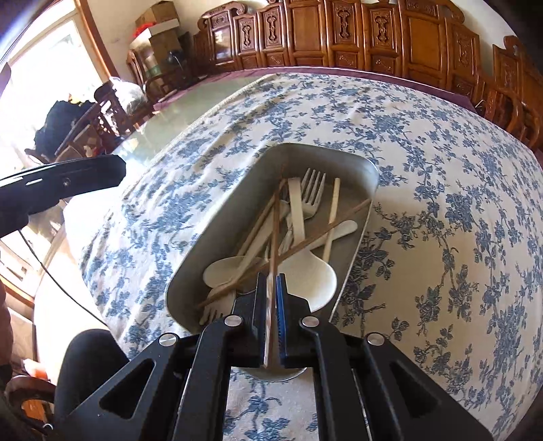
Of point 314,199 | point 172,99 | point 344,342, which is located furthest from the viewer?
point 172,99

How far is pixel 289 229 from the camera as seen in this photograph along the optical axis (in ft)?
0.683

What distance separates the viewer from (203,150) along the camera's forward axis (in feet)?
1.152

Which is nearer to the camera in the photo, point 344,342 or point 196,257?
point 344,342

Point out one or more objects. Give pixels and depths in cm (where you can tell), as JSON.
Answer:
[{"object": "brown chopstick", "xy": [277, 217], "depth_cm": 22.1}, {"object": "dark-clad leg", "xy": [88, 360]}, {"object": "metal tray", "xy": [343, 161], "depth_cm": 20.1}]

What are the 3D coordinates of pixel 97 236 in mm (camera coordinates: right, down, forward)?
(-329, 15, 298)

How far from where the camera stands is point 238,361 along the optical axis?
66mm

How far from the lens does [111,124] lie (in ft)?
3.345

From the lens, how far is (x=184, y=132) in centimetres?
43.7

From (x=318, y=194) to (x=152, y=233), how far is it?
0.227m

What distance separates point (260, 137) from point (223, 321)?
328 millimetres

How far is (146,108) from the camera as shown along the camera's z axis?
50.96 inches

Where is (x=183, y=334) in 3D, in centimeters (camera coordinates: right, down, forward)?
(-8.6, 10.4, 17.6)

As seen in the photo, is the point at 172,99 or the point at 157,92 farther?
the point at 157,92

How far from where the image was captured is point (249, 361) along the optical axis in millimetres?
66

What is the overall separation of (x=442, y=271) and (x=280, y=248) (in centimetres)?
17.0

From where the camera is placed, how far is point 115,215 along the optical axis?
317mm

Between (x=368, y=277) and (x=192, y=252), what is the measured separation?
6.18 inches
